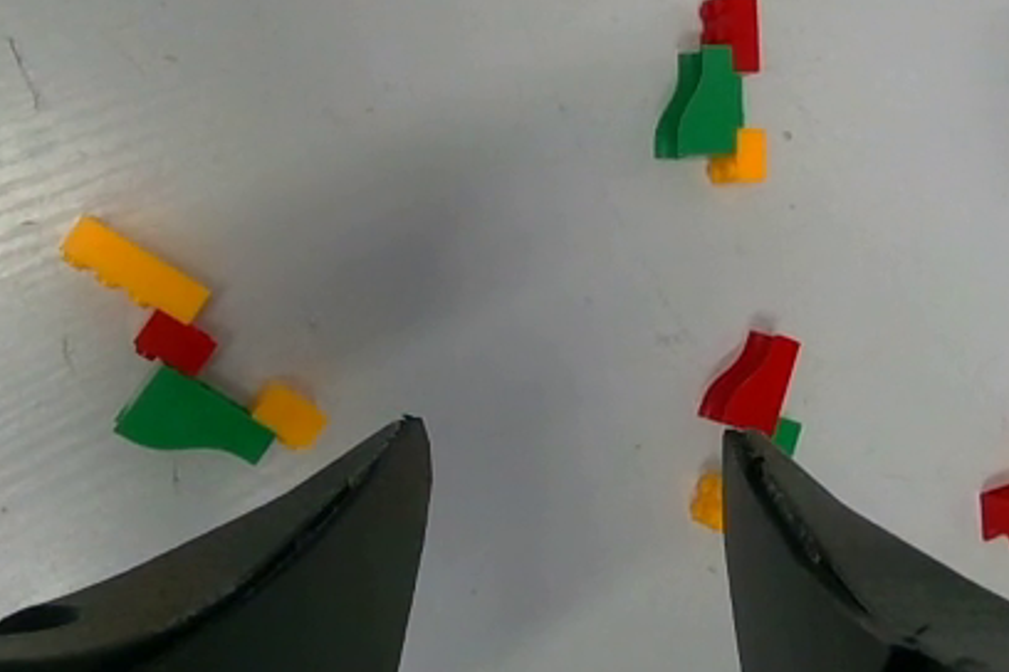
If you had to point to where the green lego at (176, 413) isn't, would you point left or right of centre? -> right
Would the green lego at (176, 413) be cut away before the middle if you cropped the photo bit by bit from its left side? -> yes
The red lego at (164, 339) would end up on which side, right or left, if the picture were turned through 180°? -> right
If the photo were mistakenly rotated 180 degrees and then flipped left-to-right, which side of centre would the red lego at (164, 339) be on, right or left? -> left
